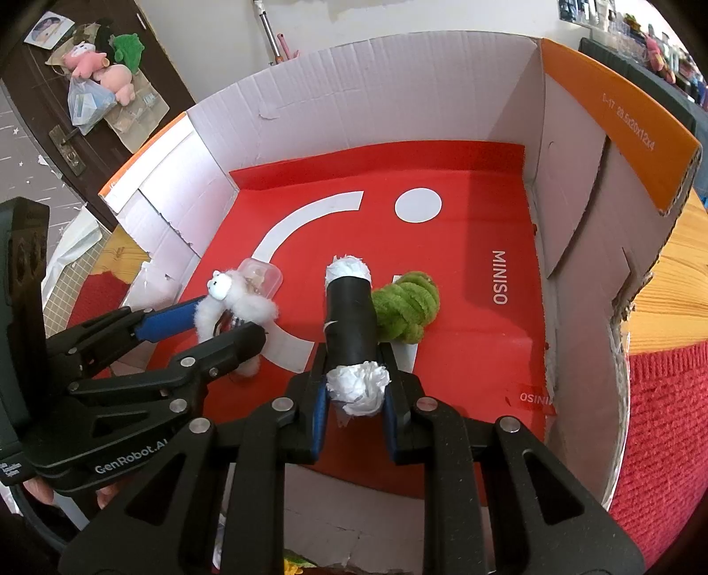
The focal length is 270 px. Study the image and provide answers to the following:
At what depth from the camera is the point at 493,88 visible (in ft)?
0.377

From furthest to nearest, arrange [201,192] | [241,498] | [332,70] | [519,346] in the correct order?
[201,192], [332,70], [519,346], [241,498]

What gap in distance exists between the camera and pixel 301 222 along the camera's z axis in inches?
7.86

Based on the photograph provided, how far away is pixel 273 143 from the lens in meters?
0.198

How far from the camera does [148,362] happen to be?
0.167m

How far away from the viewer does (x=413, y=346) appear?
12.6 cm

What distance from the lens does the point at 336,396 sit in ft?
0.280

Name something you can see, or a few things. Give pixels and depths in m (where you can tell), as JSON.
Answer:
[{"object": "red printed liner", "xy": [380, 168], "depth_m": 0.194}, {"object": "green knotted plush rope", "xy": [409, 310]}]

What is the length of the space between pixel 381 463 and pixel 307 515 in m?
0.046

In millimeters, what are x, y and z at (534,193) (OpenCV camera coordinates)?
(123, -59, 146)

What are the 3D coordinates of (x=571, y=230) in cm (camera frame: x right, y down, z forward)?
(10.3, -2.4, 9.5)

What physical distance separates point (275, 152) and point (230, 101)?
0.061m

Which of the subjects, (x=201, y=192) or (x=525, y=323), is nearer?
(x=525, y=323)

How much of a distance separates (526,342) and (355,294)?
0.084m

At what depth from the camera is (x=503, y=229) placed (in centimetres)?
14.4

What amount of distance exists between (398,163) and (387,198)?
0.030 m

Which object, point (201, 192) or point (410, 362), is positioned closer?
point (410, 362)

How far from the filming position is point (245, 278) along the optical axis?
0.155m
